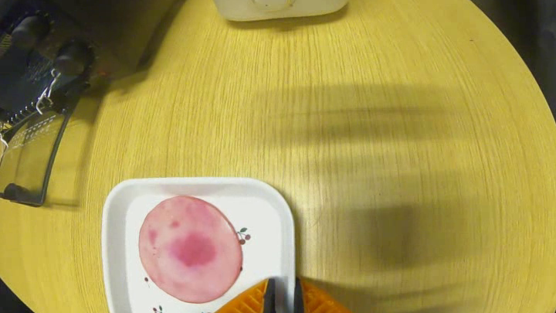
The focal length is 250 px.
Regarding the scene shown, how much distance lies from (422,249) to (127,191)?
0.701 ft

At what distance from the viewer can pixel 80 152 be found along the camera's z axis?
0.21 meters

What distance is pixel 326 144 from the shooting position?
0.519 ft

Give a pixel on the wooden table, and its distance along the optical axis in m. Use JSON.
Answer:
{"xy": [391, 130], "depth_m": 0.153}

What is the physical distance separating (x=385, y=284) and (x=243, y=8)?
0.29m

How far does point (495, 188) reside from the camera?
0.399 ft

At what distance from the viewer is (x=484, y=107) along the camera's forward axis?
0.14 meters

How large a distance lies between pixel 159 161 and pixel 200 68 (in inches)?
4.08

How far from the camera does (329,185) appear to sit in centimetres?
14.9

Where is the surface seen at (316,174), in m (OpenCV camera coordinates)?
(0.024, 0.012, 0.153)

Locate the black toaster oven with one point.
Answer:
(75, 30)

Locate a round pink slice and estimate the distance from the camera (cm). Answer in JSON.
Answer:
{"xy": [190, 249], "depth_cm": 14.7}

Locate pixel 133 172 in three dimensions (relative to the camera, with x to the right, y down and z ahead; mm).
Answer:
(-119, 12, 181)

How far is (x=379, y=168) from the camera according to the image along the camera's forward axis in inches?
5.75

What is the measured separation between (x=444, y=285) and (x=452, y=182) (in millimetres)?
78

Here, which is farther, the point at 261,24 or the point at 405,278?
the point at 261,24

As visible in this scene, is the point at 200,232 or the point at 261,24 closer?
the point at 200,232

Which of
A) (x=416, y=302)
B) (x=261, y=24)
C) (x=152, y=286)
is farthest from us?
(x=261, y=24)

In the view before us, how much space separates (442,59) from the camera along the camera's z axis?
165mm

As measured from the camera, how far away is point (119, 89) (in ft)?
0.78

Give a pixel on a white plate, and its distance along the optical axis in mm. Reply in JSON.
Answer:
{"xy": [269, 208], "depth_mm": 151}
